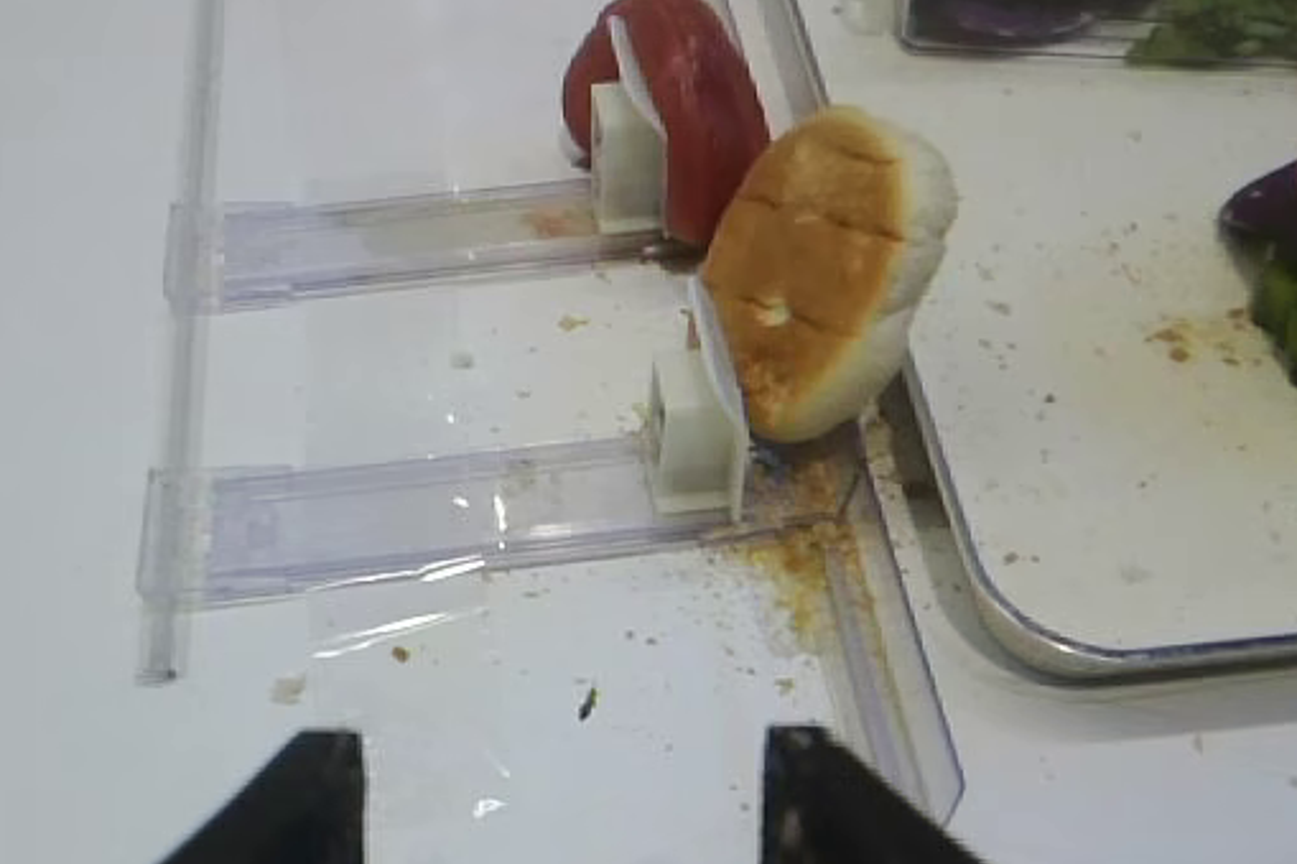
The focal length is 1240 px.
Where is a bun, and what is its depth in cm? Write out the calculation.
Location: (824, 253)
Opposite edges: (758, 435), (875, 119)
Size in the image = sqrt((875 - 758)**2 + (435 - 119)**2) = 337 px
Real size ~ 8.7 cm
Depth = focal length * real size / size in the image = 1240 * 8.7 / 337 = 32.0 cm
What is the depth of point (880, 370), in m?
0.33
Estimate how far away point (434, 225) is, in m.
0.43
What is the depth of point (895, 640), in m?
0.34
